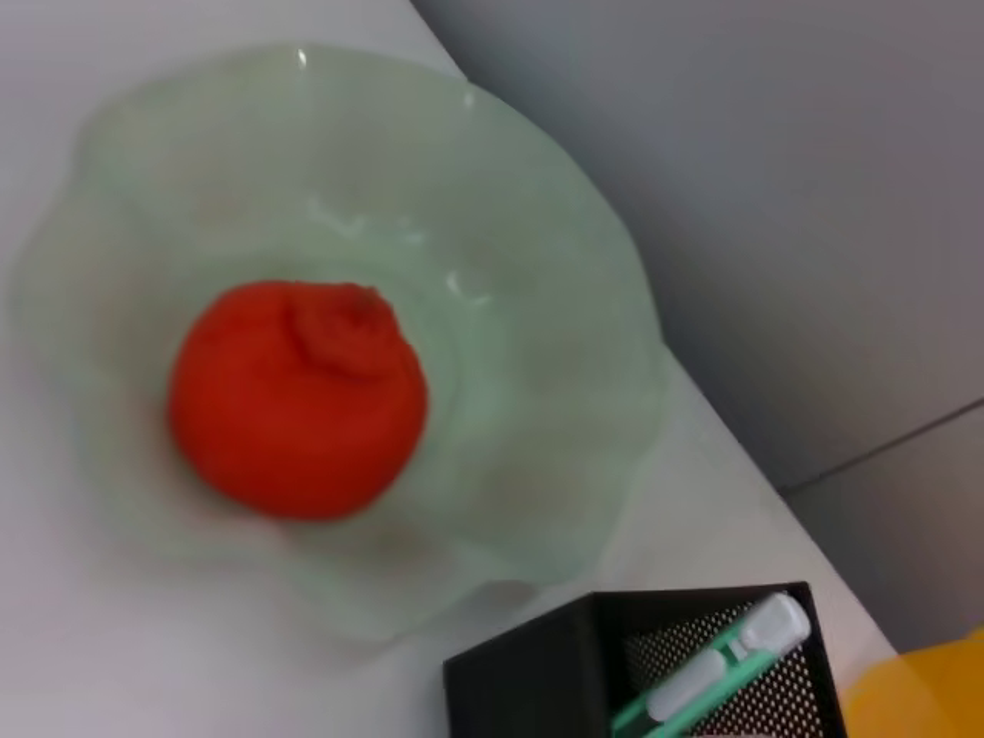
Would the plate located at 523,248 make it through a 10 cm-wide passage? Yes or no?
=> no
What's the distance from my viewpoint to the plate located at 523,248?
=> 15.2 in
